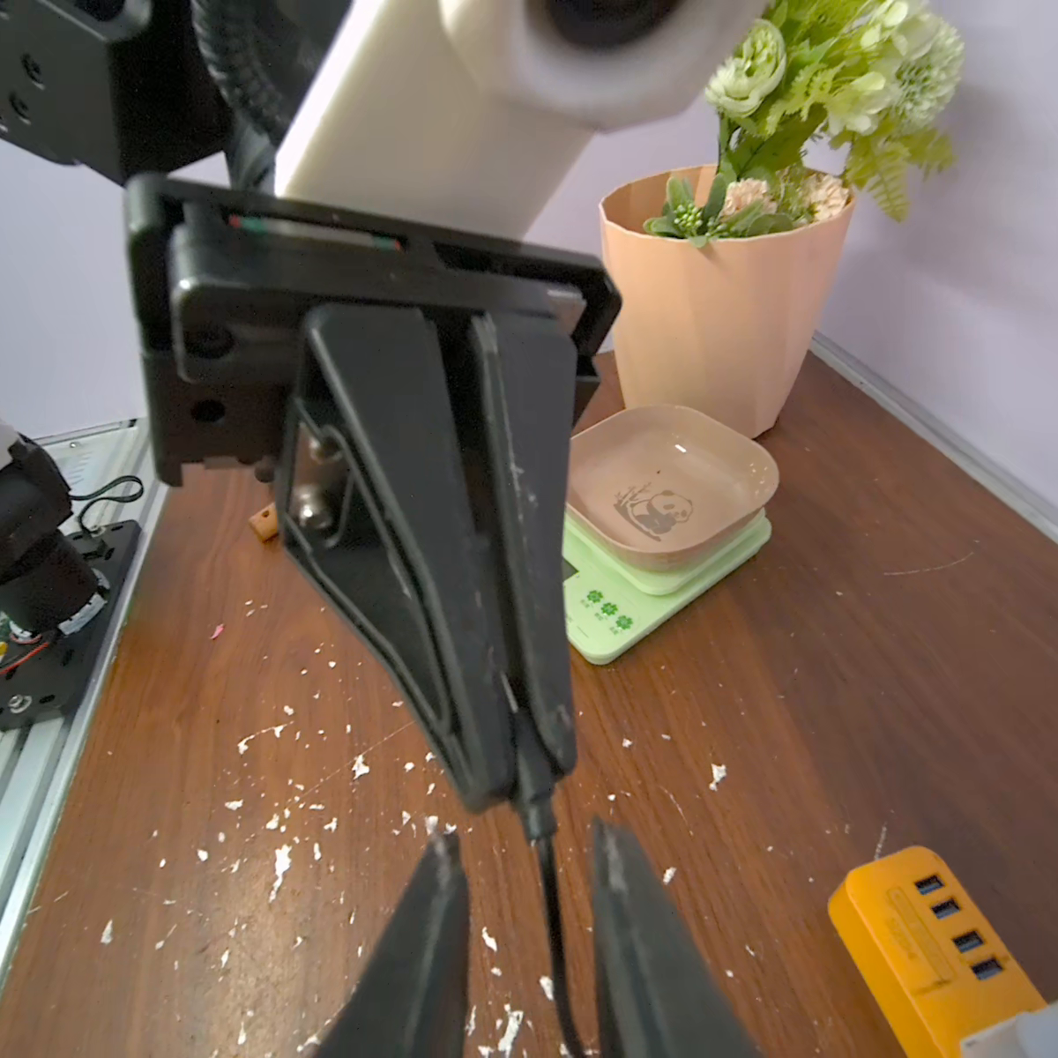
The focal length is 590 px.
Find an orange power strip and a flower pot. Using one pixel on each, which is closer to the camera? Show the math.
Orange power strip: pixel (941, 972), depth ≈ 24.4 cm
Flower pot: pixel (723, 306), depth ≈ 44.5 cm
Compare the depths: 24.4 < 44.5
Answer: orange power strip
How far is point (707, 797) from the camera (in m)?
0.335
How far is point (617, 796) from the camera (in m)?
0.341
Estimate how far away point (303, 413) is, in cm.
11.4
